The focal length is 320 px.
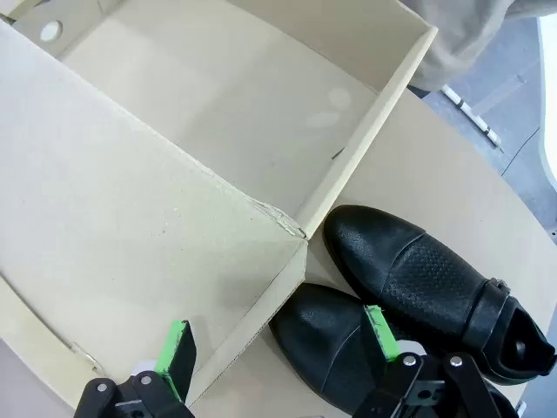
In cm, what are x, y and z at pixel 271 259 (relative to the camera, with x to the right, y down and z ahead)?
(-0.3, 2.1, 15.3)

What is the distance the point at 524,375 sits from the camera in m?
0.186

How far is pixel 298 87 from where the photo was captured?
0.302 m

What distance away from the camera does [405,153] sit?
310 millimetres

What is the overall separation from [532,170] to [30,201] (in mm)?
2119

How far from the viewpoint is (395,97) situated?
177 millimetres

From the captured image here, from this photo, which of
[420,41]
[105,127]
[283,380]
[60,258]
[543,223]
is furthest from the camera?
[543,223]

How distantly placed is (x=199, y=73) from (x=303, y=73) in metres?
0.107

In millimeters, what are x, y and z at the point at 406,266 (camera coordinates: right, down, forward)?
(103, 39, 234)

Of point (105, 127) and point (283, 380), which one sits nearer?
point (105, 127)

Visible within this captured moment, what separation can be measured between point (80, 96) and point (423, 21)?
0.835 ft

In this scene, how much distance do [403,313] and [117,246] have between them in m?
0.209

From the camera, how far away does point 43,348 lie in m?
0.198

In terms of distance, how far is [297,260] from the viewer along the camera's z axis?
149mm

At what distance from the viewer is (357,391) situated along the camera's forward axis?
209 millimetres

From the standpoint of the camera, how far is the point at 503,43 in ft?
5.694

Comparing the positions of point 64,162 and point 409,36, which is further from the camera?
point 409,36

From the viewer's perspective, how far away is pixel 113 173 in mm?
156

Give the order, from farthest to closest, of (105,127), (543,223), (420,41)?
(543,223) → (420,41) → (105,127)

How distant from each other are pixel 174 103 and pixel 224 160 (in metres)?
0.078

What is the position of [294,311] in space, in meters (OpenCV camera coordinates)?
(0.013, 0.070, 0.228)

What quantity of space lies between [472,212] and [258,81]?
10.87 inches

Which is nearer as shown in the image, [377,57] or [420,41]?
[420,41]
